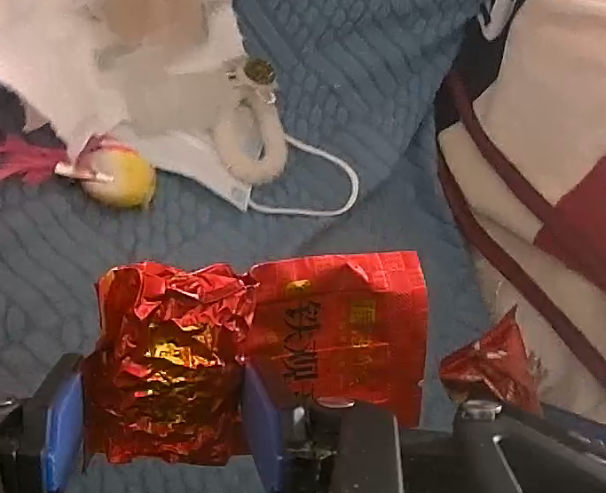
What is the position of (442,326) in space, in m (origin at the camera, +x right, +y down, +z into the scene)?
(0.087, 0.049, 0.407)

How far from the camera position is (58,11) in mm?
320

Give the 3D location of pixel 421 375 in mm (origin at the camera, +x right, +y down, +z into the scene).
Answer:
(34, 35, 182)

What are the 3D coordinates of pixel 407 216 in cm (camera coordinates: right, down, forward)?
(7.1, -2.0, 44.4)

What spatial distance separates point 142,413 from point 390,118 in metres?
0.332

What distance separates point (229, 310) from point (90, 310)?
0.150 metres

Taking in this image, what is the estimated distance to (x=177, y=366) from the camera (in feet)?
0.467

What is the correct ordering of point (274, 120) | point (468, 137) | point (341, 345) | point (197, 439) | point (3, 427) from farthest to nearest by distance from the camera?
point (468, 137), point (274, 120), point (341, 345), point (197, 439), point (3, 427)

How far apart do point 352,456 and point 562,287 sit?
1.091ft

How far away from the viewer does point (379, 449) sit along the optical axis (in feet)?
0.305

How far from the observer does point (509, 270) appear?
42.6cm

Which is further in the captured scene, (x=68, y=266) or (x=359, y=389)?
(x=68, y=266)

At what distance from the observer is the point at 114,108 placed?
34.6 cm

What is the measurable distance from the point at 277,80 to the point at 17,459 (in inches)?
13.71

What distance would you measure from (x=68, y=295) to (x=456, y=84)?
0.308 metres

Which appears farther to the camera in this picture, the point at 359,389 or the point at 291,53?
the point at 291,53

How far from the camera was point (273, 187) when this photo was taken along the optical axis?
38.5cm

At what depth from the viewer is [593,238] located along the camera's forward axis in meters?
0.364

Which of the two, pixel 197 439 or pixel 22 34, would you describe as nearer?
pixel 197 439

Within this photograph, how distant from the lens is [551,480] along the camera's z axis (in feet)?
0.286

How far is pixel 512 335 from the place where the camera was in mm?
233

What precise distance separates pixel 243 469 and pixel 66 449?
18.9 centimetres

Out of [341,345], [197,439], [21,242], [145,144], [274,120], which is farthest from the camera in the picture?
[274,120]
